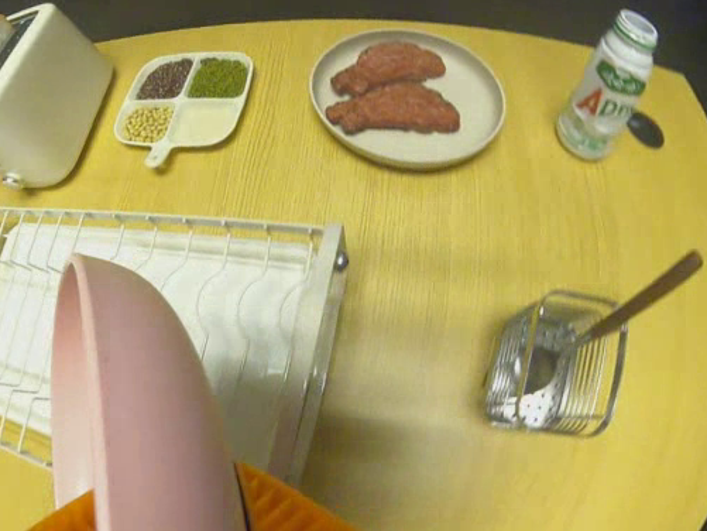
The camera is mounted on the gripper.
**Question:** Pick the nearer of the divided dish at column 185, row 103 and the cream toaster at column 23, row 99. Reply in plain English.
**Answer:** That would be the cream toaster.

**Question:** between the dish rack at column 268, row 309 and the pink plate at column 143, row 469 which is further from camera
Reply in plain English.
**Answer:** The dish rack is more distant.

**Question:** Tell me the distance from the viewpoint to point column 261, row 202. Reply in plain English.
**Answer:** That's 433 mm.

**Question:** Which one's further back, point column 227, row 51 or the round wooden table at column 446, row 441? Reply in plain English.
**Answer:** Point column 227, row 51, it's more distant.

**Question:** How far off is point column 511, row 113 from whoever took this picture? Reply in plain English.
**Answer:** 462 mm.

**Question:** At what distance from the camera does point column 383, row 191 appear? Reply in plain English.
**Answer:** Approximately 433 mm.

